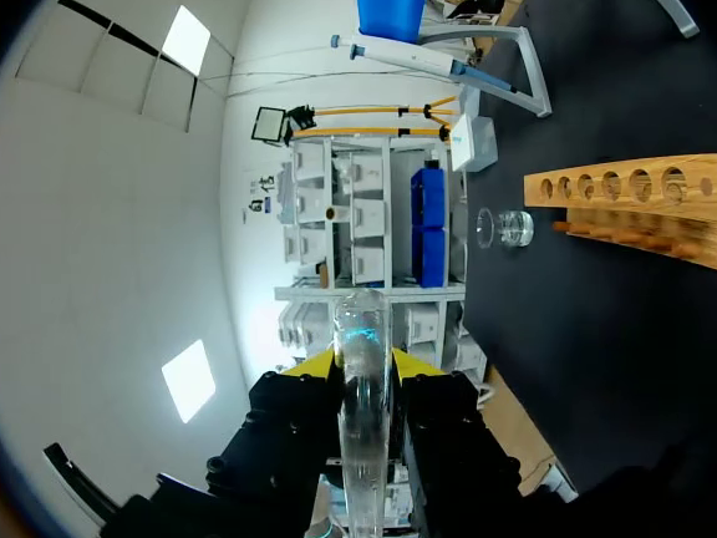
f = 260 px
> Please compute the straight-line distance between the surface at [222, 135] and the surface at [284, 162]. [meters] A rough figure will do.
0.8
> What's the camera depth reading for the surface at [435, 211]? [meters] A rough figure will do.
1.7
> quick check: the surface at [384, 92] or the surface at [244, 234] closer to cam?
surface at [384, 92]
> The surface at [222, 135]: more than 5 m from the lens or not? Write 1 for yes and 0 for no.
0
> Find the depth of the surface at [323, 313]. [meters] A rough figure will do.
2.2
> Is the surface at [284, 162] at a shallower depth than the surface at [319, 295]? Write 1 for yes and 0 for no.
0
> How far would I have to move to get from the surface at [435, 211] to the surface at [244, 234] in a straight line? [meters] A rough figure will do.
1.8
